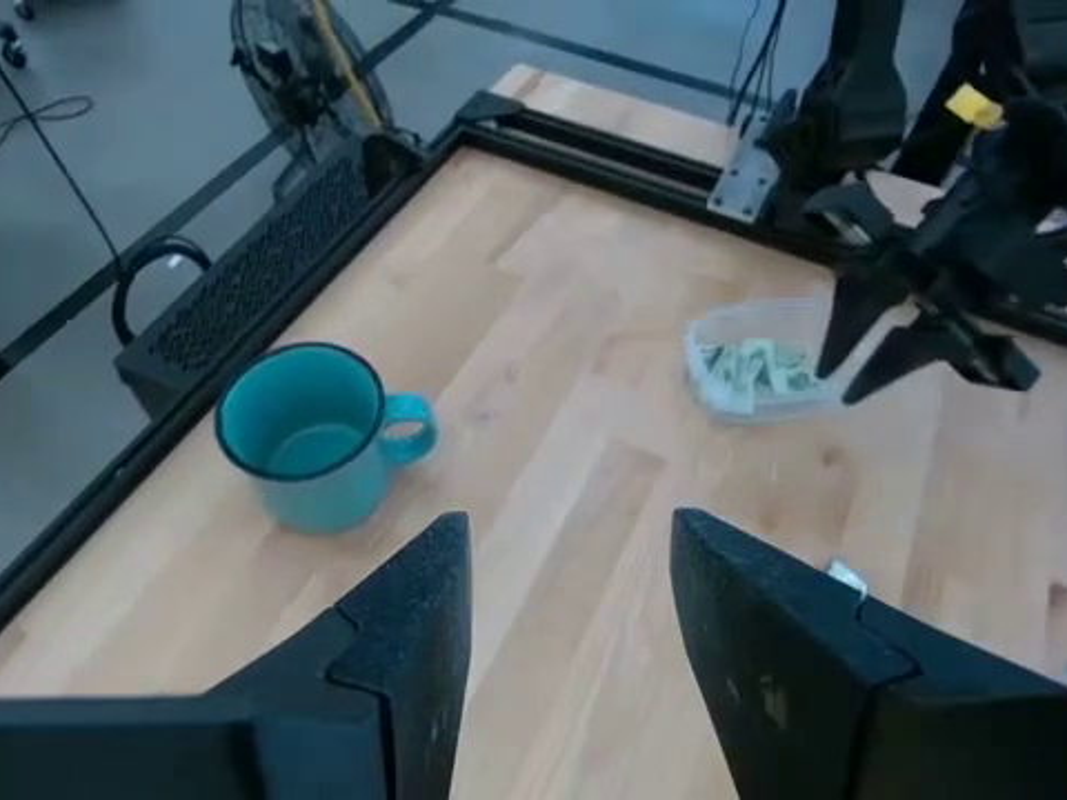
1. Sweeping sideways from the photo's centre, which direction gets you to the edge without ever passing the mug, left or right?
Right
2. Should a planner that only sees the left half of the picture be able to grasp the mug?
Yes
